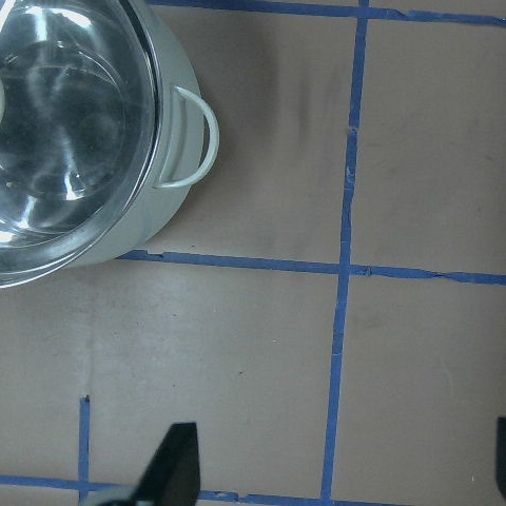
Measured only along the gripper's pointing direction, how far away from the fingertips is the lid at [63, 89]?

23.4 centimetres

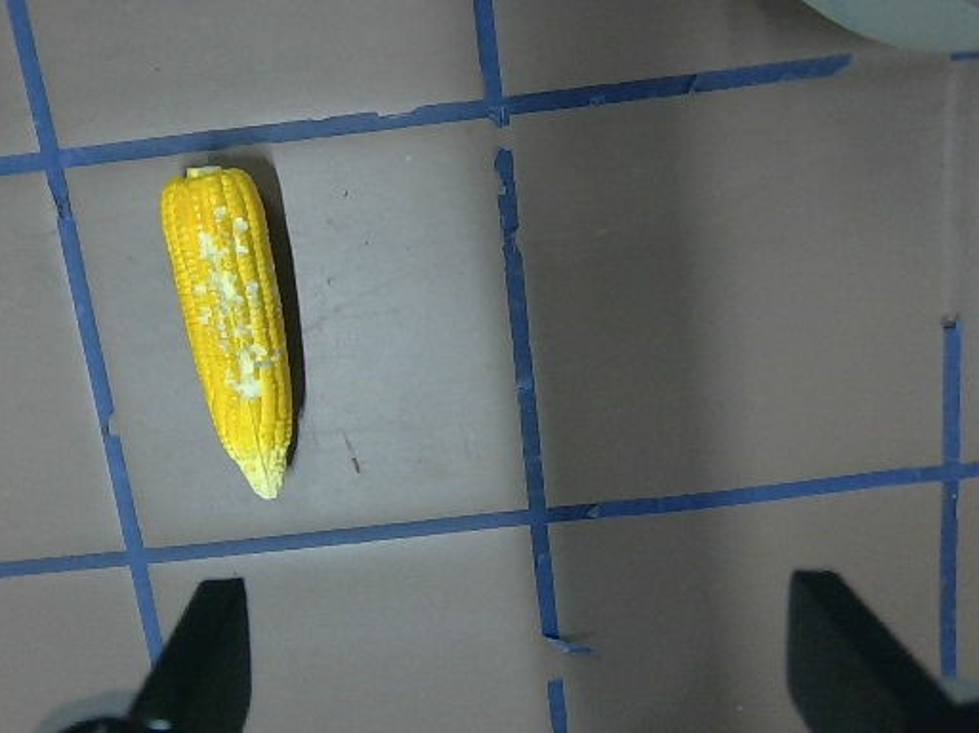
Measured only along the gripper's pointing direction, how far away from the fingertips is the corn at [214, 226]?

27.8 centimetres

